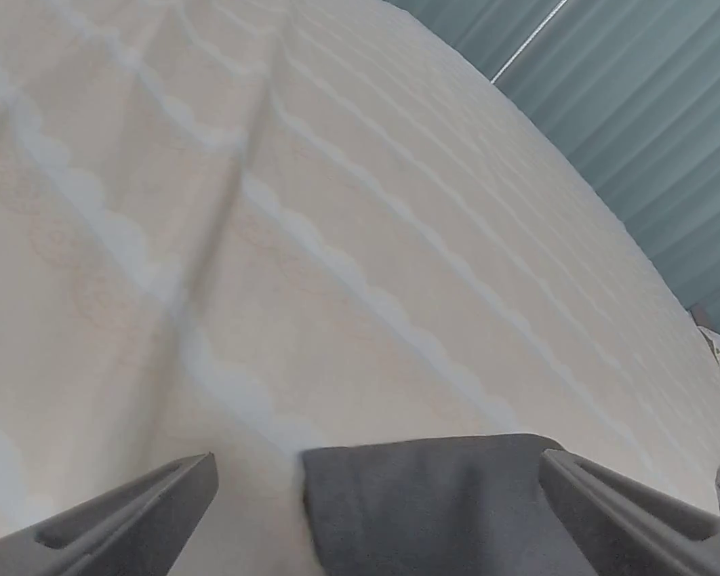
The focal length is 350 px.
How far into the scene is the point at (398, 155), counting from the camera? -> It's roughly 0.261 metres from the lens.
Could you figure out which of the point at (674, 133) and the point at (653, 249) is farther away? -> The point at (653, 249), I'd say.
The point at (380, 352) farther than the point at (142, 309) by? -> My estimate is 0.045 metres.
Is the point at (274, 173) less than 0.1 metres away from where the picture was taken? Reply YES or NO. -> NO
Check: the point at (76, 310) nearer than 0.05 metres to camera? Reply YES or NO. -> NO
